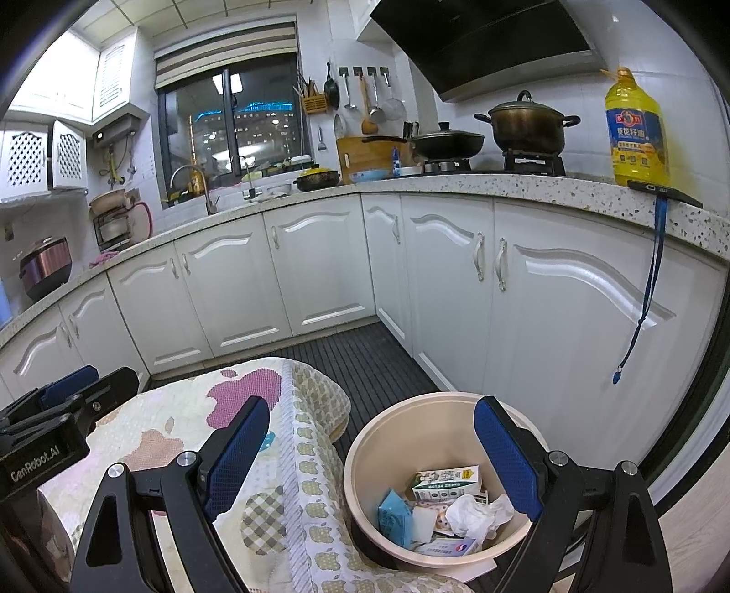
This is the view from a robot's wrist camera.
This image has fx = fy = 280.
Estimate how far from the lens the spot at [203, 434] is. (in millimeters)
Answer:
approximately 302 mm
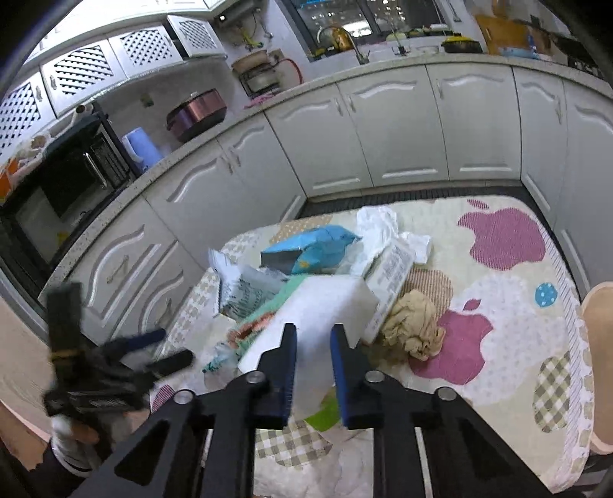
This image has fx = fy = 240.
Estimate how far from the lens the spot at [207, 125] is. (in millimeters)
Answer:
approximately 925 mm
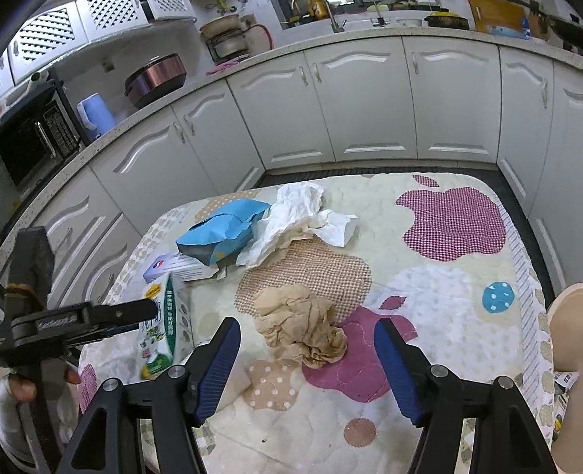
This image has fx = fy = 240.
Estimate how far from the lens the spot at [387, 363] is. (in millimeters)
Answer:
approximately 87 mm
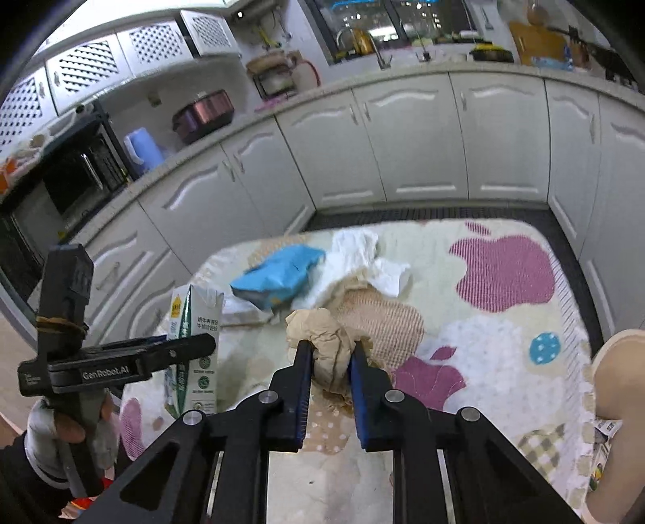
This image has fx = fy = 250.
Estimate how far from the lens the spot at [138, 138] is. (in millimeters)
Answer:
approximately 706 mm
